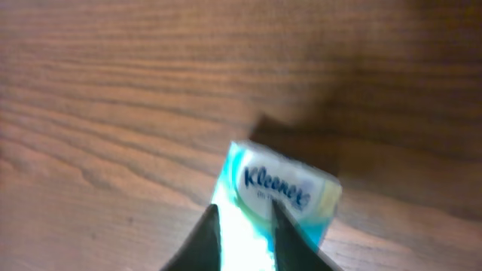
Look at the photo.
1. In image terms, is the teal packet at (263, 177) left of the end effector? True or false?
False
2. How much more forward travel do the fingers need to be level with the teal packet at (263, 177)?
About 0.016 meters along the axis.
